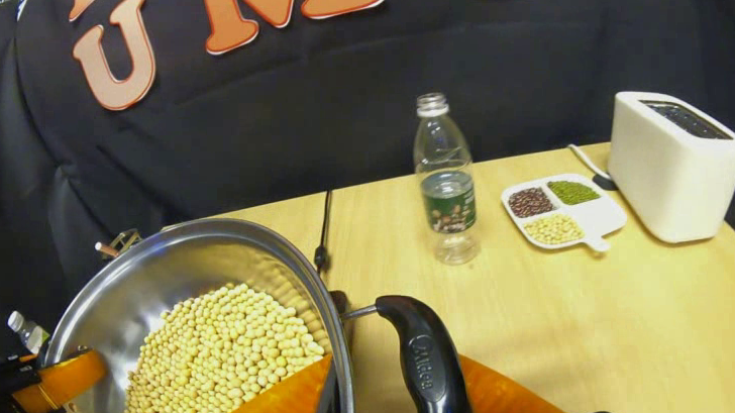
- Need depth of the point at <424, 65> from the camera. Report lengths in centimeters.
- 53.0 centimeters
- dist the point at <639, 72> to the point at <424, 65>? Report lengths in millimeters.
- 498 millimeters
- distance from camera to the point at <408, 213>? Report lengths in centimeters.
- 49.1 centimeters
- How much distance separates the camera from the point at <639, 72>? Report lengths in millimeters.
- 458 millimeters
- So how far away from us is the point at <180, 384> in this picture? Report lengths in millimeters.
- 168 millimeters
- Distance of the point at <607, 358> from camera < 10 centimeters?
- no
